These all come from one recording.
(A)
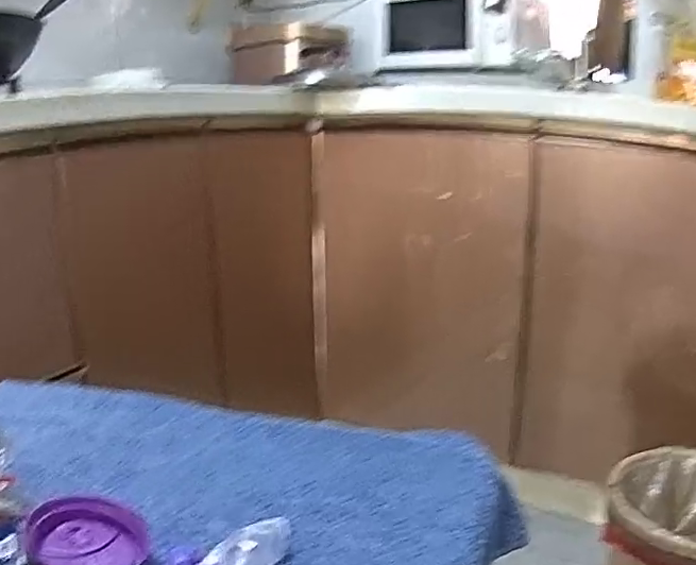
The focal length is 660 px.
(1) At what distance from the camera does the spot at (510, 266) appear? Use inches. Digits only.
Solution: 45.6
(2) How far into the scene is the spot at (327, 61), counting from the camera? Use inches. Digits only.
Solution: 54.1
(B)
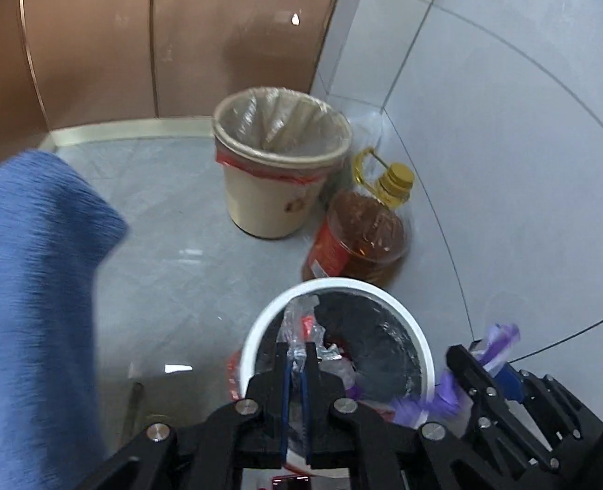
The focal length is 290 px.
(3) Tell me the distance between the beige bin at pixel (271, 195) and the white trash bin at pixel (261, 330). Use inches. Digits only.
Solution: 12.0
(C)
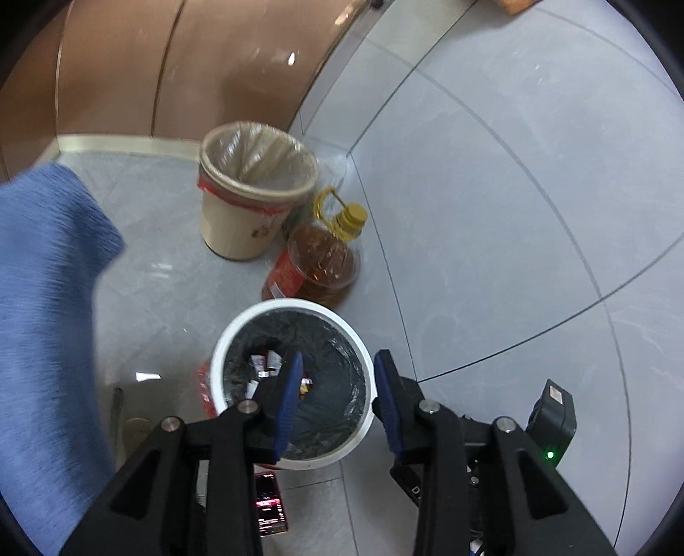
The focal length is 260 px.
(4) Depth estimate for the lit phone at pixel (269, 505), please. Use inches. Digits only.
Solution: 15.9
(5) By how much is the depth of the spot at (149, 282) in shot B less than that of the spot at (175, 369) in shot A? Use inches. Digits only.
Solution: 19.1
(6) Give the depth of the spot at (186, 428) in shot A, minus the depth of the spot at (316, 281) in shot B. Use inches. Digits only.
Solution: 8.5
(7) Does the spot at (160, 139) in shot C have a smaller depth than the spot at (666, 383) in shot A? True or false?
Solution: true
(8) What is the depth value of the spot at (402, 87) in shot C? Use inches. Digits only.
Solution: 18.5
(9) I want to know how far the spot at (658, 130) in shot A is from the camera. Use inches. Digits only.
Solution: 38.2
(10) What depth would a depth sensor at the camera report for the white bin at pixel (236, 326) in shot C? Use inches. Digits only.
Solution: 12.9
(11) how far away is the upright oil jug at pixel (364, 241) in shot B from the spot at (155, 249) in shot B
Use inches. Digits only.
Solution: 18.8
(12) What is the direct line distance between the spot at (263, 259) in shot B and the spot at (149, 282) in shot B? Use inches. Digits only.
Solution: 10.8
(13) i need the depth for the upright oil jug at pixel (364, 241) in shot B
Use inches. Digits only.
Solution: 18.3
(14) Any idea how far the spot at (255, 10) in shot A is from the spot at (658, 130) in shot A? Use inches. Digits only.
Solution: 53.5
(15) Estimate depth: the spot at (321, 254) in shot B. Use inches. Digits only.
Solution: 20.8
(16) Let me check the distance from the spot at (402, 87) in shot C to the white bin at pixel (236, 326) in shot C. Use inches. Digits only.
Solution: 24.0
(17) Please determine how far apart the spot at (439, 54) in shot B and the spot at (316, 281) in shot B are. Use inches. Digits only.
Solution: 18.3
